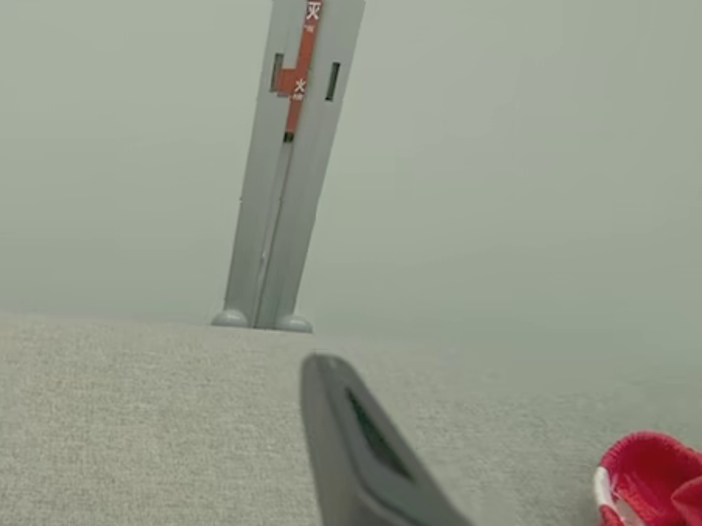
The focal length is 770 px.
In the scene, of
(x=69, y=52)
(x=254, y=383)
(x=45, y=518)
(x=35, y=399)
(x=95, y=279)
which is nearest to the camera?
(x=45, y=518)

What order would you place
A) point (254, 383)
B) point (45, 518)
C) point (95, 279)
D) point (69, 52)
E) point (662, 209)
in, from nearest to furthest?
point (45, 518)
point (254, 383)
point (69, 52)
point (95, 279)
point (662, 209)

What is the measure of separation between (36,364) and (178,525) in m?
0.14

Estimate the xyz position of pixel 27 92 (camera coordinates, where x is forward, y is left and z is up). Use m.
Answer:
(0.666, 0.290, 0.162)

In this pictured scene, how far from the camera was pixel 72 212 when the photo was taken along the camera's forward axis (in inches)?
28.26

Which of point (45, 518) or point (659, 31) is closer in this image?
point (45, 518)

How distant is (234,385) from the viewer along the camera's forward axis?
40.1cm

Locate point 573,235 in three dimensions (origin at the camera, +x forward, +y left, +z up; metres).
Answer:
(0.892, -0.220, 0.025)

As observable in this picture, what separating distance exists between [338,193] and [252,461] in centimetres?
48.5

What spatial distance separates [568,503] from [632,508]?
0.125ft

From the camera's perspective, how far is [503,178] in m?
0.84

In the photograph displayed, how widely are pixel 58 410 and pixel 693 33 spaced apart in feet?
2.39

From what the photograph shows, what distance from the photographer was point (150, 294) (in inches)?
30.52

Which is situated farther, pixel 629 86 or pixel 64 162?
pixel 629 86

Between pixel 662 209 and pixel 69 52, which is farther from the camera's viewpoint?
pixel 662 209

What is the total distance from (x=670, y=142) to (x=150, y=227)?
52.2cm

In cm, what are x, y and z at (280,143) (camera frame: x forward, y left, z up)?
(76.1, 6.8, 11.5)

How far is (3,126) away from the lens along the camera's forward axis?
0.67 m

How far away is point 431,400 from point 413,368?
0.04 m

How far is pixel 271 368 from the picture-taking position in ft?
1.44

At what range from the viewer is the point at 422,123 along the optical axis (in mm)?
794

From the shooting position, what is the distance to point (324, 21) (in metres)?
0.73

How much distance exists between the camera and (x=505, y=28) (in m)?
0.79
